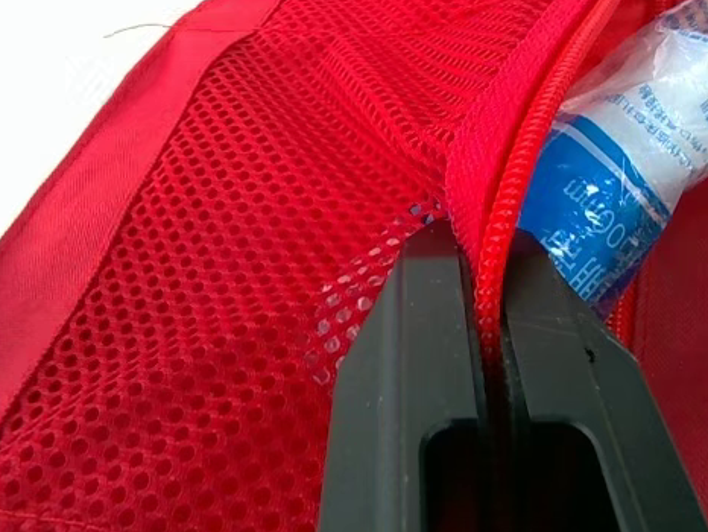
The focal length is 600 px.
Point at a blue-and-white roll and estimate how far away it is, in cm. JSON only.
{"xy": [635, 171], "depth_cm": 11.3}
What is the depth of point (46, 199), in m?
0.142
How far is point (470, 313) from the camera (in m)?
0.066
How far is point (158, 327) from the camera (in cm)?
10.6
